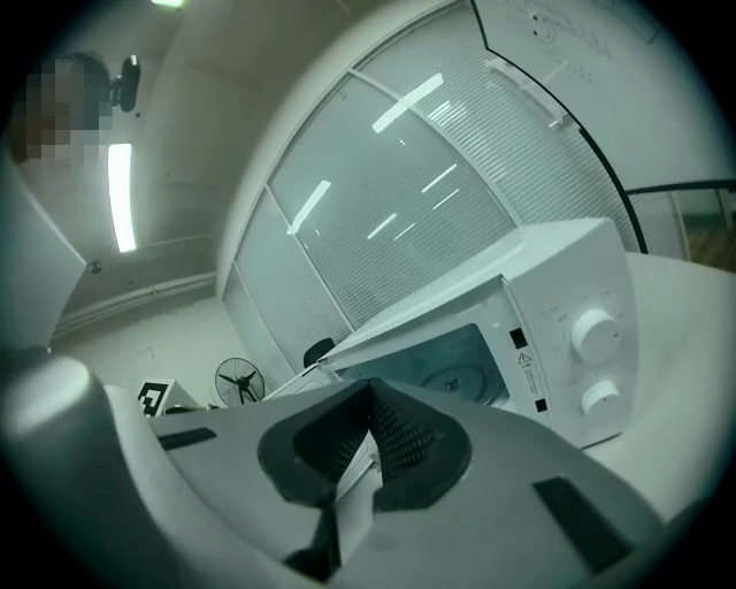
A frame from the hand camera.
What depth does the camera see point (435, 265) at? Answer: The camera is 83.1 cm from point (435, 265).
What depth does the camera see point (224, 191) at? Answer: The camera is 155.3 cm from point (224, 191).
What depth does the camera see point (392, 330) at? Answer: The camera is 20.6 cm from point (392, 330).
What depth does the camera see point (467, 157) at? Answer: The camera is 61.0 cm from point (467, 157).
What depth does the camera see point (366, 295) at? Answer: The camera is 106.8 cm from point (366, 295).
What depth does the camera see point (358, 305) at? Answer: The camera is 111.7 cm from point (358, 305).
